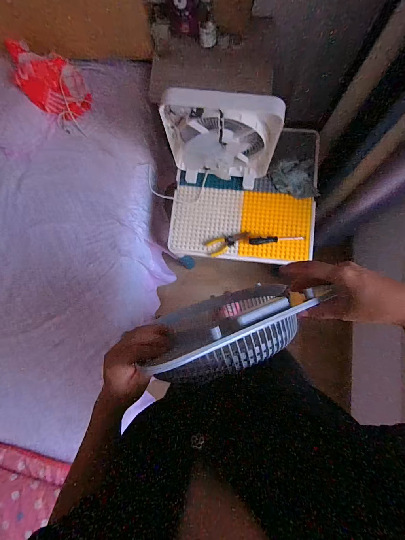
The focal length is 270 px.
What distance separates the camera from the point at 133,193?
1050 mm

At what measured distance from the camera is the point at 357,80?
792mm

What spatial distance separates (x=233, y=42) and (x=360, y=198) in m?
0.716

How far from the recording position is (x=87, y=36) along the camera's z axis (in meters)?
1.002

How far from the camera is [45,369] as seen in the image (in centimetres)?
100.4

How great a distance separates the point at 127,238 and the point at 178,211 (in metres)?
0.223

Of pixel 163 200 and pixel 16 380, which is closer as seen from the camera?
pixel 16 380

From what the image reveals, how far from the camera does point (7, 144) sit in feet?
3.655

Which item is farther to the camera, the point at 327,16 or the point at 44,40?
the point at 44,40

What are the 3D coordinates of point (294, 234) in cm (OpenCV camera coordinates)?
(32.5, -12.5, 95.4)

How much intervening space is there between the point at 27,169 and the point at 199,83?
78.8cm

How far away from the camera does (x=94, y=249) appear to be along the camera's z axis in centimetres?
104.1

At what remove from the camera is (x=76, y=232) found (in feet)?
3.484

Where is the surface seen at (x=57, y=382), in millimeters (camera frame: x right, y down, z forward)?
(-536, 416, 998)

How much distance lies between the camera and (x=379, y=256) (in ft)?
3.021

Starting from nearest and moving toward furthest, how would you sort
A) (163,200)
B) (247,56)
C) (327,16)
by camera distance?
(327,16) < (247,56) < (163,200)

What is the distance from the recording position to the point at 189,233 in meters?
0.984

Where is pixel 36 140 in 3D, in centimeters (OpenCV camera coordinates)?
(-68.4, -53.4, 111.0)

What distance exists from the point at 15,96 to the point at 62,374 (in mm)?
1094

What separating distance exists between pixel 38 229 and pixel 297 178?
101.4cm

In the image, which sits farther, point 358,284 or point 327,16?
point 327,16

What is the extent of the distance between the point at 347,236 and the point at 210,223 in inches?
20.03

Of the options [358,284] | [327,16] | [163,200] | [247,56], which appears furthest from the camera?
[163,200]
